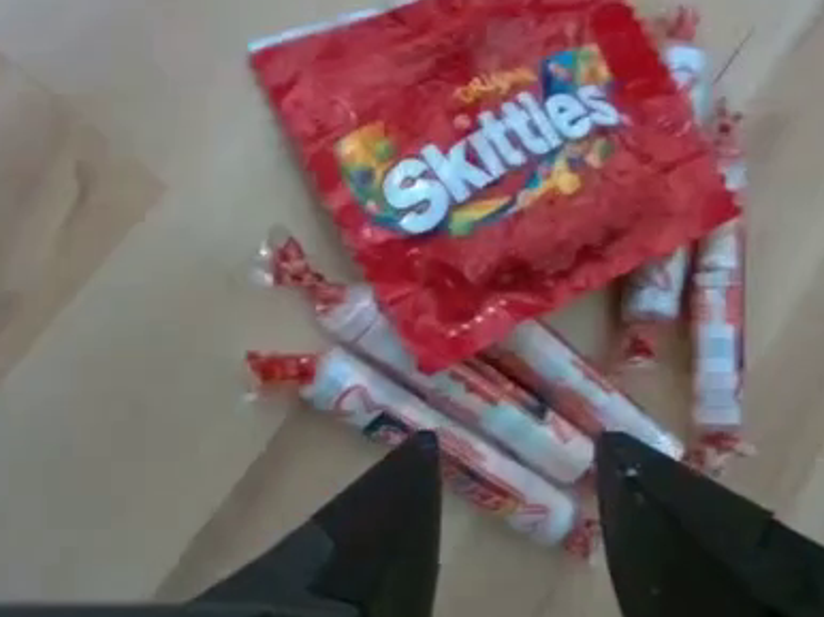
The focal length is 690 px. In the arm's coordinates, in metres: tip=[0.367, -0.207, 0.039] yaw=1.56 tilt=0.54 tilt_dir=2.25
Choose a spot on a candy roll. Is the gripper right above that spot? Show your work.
Candy roll: at (340, 385)
Spot straight below the gripper: (429, 429)
Gap right in the picture ≈ -0.021 m
Gap up in the picture ≈ 0.010 m
Picture right, in the arm's axes = (cos(yaw), sin(yaw)) = (cos(1.56), sin(1.56)) = (0.011, 1.000)
Picture up, in the arm's axes = (-sin(yaw), cos(yaw)) = (-1.000, 0.011)
Move = gap right * picture right + gap up * picture up = -0.021 * (0.011, 1.000) + 0.010 * (-1.000, 0.011) = (-0.010, -0.021) m
Target = tip + move = (0.367, -0.207) + (-0.010, -0.021) = (0.357, -0.228) m
Distance to move = sqrt((-0.010)^2 + (-0.021)^2) = 0.023 m
Lined up (within 0.02 m)? 0.023 >= 0.02, so no
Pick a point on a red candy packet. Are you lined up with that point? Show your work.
Red candy packet: at (483, 107)
Spot straight below the gripper: (429, 429)
Gap right in the picture ≈ 0.007 m
Gap up in the picture ≈ 0.064 m
Picture right, in the arm's axes = (cos(yaw), sin(yaw)) = (cos(1.56), sin(1.56)) = (0.011, 1.000)
Picture up, in the arm's axes = (-sin(yaw), cos(yaw)) = (-1.000, 0.011)
Move = gap right * picture right + gap up * picture up = 0.007 * (0.011, 1.000) + 0.064 * (-1.000, 0.011) = (-0.064, 0.008) m
Target = tip + move = (0.367, -0.207) + (-0.064, 0.008) = (0.303, -0.199) m
Distance to move = sqrt((-0.064)^2 + 0.008^2) = 0.064 m
Lined up (within 0.02 m)? 0.064 >= 0.02, so no
